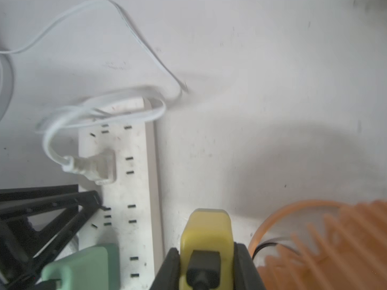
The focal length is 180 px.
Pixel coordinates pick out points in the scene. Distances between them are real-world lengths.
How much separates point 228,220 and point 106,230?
0.12 metres

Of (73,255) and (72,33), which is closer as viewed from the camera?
(73,255)

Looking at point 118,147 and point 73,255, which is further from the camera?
point 118,147

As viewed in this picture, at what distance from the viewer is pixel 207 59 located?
21.1cm

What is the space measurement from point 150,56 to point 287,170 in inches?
7.75

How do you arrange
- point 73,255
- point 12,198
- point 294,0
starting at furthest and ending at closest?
1. point 294,0
2. point 12,198
3. point 73,255

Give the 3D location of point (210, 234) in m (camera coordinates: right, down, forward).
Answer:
(0.008, 0.040, 0.086)

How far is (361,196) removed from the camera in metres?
0.17

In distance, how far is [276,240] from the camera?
17.1cm

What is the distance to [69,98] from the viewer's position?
22.6 centimetres

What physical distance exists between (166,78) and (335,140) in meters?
0.19

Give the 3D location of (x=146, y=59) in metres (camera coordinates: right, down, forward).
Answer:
(-0.060, -0.100, 0.222)

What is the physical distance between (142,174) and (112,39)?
0.18m

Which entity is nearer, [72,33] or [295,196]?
[295,196]

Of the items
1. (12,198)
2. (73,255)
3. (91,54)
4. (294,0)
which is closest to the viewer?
(73,255)

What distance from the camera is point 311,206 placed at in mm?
173

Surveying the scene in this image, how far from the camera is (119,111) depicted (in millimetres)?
188

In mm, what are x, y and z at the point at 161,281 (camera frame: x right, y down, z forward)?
(-13, 49, 67)

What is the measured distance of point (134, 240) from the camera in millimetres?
162

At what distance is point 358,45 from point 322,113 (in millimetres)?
79

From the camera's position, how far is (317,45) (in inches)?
7.84

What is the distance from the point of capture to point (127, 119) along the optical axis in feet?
0.59

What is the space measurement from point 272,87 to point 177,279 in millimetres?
188
